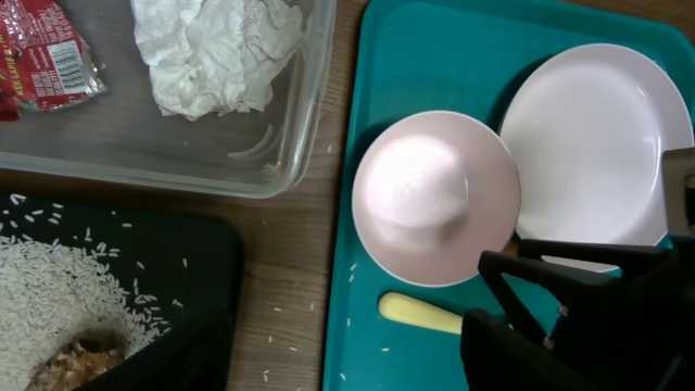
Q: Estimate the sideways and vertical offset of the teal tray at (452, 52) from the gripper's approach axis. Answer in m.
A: 0.083 right, 0.052 up
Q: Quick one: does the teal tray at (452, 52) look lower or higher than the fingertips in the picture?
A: higher
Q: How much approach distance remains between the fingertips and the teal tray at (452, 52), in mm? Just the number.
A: 233
